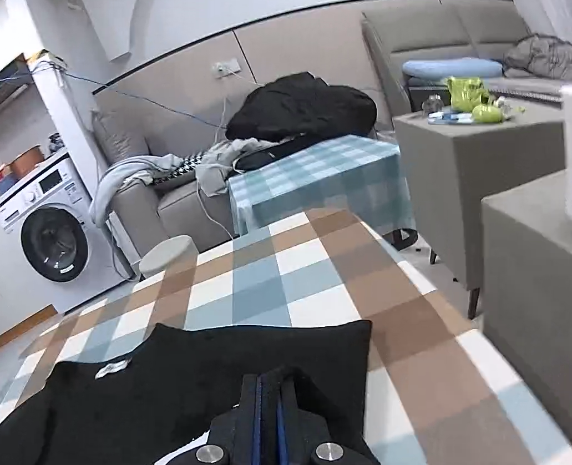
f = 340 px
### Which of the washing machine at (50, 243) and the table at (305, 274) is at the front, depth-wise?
The table

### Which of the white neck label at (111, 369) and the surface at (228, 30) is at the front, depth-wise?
The white neck label at (111, 369)

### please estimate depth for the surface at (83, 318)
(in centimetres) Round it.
About 54 cm

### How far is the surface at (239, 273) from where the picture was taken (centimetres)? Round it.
About 47 cm

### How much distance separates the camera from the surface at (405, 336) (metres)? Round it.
About 0.26 m

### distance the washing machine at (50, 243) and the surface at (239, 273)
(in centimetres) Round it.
About 200 cm

